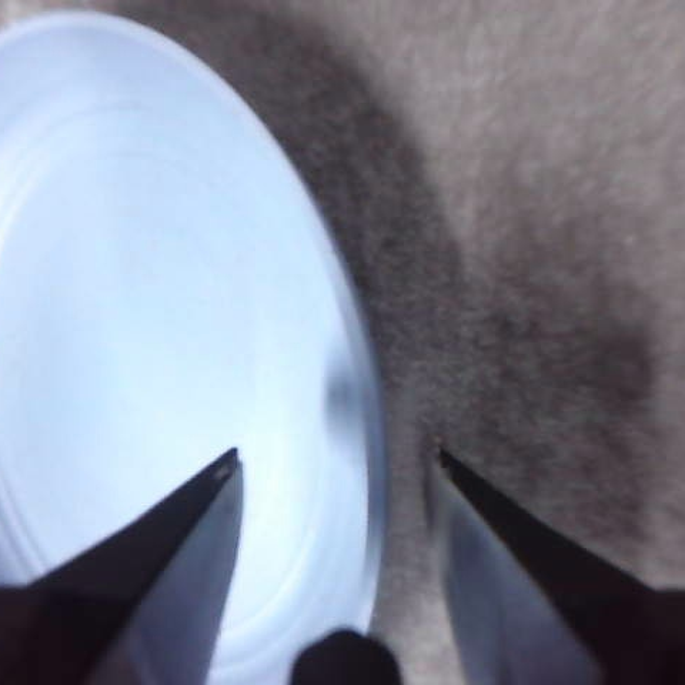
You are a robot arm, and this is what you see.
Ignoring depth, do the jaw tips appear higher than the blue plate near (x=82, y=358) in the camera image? No.
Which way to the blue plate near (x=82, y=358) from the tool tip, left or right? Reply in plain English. The lateral correction needed for the blue plate near (x=82, y=358) is to the left.
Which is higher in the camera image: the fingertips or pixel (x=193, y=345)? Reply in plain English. Pixel (x=193, y=345) is higher in the camera image.
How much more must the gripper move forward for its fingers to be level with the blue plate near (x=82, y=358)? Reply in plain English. Along the gripper's pointing direction, the blue plate near (x=82, y=358) lies ahead of the fingertips by 8.0 cm.
